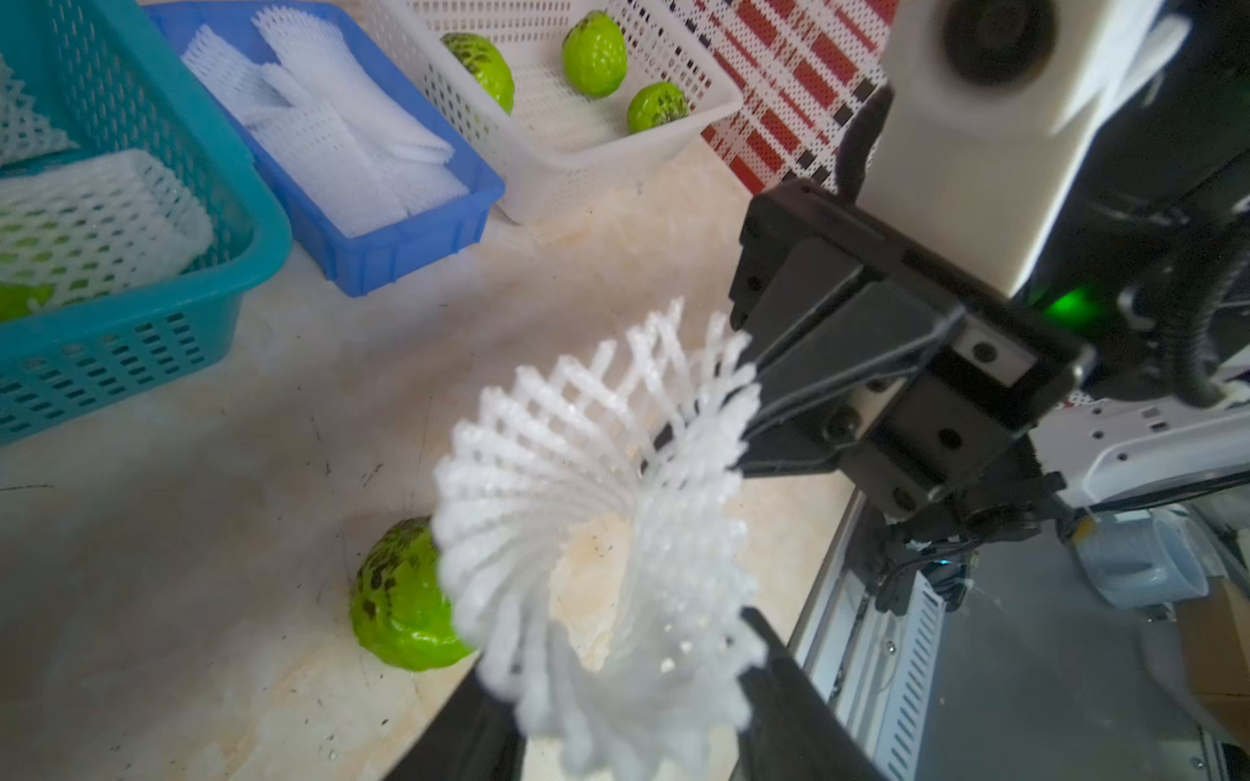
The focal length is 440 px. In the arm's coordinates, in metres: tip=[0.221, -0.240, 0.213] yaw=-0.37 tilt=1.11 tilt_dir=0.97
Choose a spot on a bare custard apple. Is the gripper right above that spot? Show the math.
Bare custard apple: at (402, 606)
Going straight down, the gripper lands at: (632, 634)
Error right in the image ≈ -0.047 m
Error up in the image ≈ 0.021 m
Image right, in the arm's axes = (cos(yaw), sin(yaw)) = (cos(-0.37), sin(-0.37)) = (0.932, -0.362)
Image up, in the arm's axes = (-sin(yaw), cos(yaw)) = (0.362, 0.932)
Move = error right · image right + error up · image up = -0.047 · (0.932, -0.362) + 0.021 · (0.362, 0.932) = (-0.036, 0.037) m
Target = tip + move = (0.221, -0.240) + (-0.036, 0.037) = (0.185, -0.203) m
Distance to move = √((-0.036)² + 0.037²) = 0.052 m
Lined up (within 0.02 m)? 0.052 ≥ 0.02, so no
